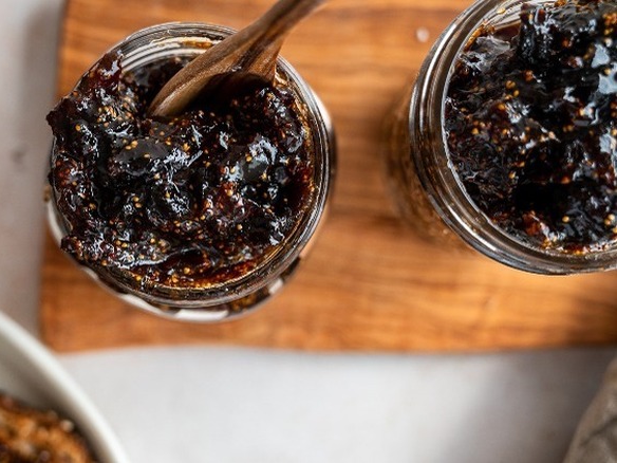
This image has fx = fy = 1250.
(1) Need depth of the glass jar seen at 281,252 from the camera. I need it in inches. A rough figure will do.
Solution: Estimated at 13 inches.
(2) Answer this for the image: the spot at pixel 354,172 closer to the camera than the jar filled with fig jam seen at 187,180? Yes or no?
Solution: no
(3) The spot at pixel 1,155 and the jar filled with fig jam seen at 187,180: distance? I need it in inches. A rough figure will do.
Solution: Close to 5 inches.
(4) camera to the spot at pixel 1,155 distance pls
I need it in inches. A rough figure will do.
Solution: 16 inches, roughly.
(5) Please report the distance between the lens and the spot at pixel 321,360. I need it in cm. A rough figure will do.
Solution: Maybe 41 centimeters.
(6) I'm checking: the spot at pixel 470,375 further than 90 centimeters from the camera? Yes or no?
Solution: no
